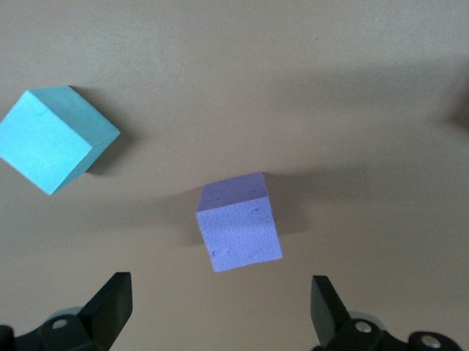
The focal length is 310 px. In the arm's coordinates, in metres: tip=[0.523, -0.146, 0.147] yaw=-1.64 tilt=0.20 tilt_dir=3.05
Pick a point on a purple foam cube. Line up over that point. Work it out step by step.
Purple foam cube: pixel (234, 211)
Going straight down, the gripper lands at: (228, 217)
Error right in the image ≈ 0.005 m
Error up in the image ≈ 0.005 m
Image right, in the arm's axes = (cos(yaw), sin(yaw)) = (cos(-1.64), sin(-1.64)) = (-0.069, -0.998)
Image up, in the arm's axes = (-sin(yaw), cos(yaw)) = (0.998, -0.069)
Move = error right × image right + error up × image up = 0.005 × (-0.069, -0.998) + 0.005 × (0.998, -0.069) = (0.005, -0.005) m
New position = tip + move = (0.523, -0.146) + (0.005, -0.005) = (0.528, -0.151) m
Distance to move = √(0.005² + (-0.005)²) = 0.007 m
Lined up before moving (within 0.02 m)? 0.007 < 0.02, so yes
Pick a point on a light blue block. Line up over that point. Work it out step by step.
Light blue block: pixel (52, 135)
Going straight down, the gripper lands at: (228, 217)
Error right in the image ≈ -0.133 m
Error up in the image ≈ 0.072 m
Image right, in the arm's axes = (cos(yaw), sin(yaw)) = (cos(-1.64), sin(-1.64)) = (-0.069, -0.998)
Image up, in the arm's axes = (-sin(yaw), cos(yaw)) = (0.998, -0.069)
Move = error right × image right + error up × image up = -0.133 × (-0.069, -0.998) + 0.072 × (0.998, -0.069) = (0.081, 0.128) m
New position = tip + move = (0.523, -0.146) + (0.081, 0.128) = (0.604, -0.018) m
Distance to move = √(0.081² + 0.128²) = 0.151 m
Lined up before moving (within 0.02 m)? 0.151 ≥ 0.02, so no
